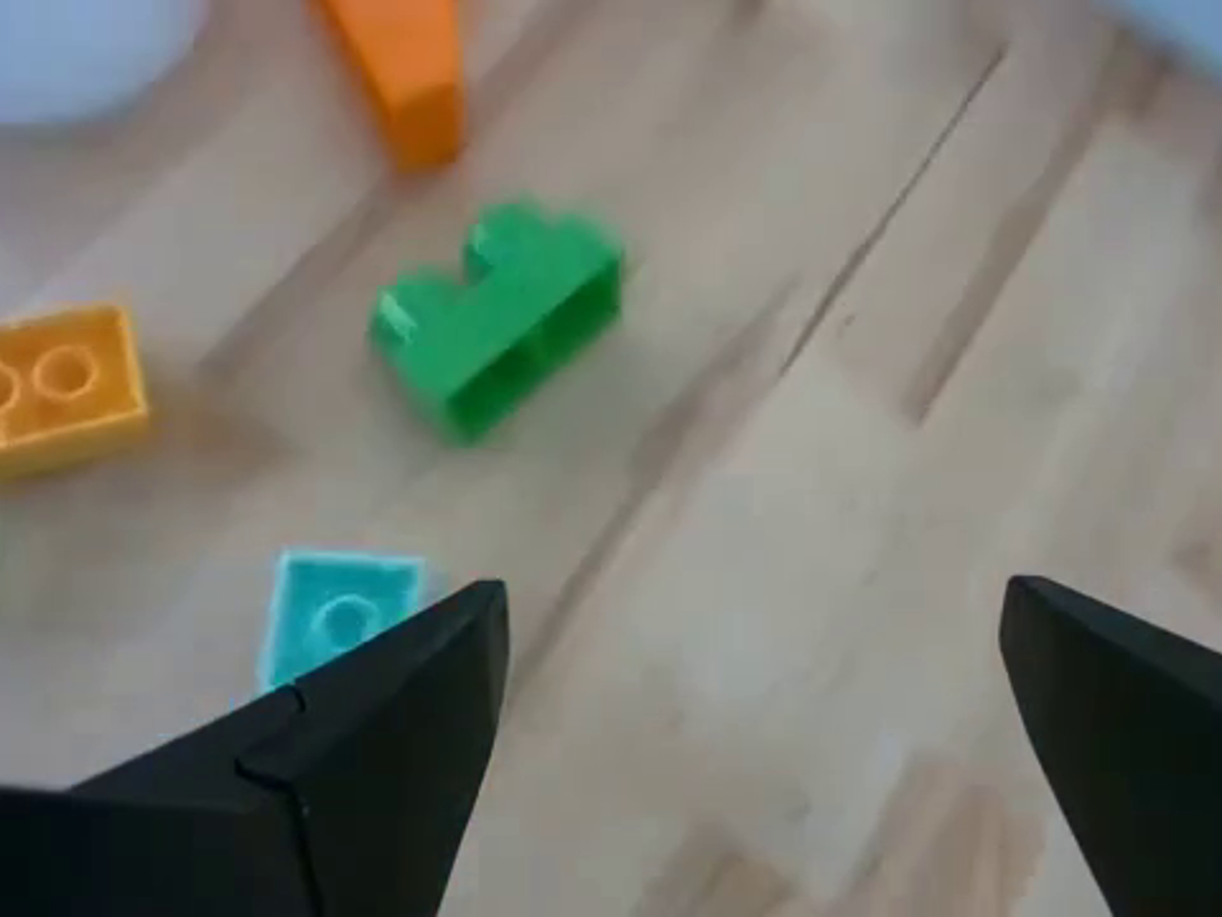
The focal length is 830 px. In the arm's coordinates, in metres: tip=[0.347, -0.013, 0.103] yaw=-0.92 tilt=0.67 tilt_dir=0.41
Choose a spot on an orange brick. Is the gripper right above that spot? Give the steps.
Orange brick: at (1, 390)
Spot straight below the gripper: (648, 664)
Offset right in the picture ≈ -0.159 m
Offset up in the picture ≈ 0.059 m
Picture right, in the arm's axes = (cos(yaw), sin(yaw)) = (cos(-0.92), sin(-0.92)) = (0.606, -0.796)
Picture up, in the arm's axes = (-sin(yaw), cos(yaw)) = (0.796, 0.606)
Move = offset right × picture right + offset up × picture up = -0.159 × (0.606, -0.796) + 0.059 × (0.796, 0.606) = (-0.049, 0.162) m
Target = tip + move = (0.347, -0.013) + (-0.049, 0.162) = (0.298, 0.149) m
Distance to move = √((-0.049)² + 0.162²) = 0.169 m
Lined up (within 0.02 m)? 0.169 ≥ 0.02, so no
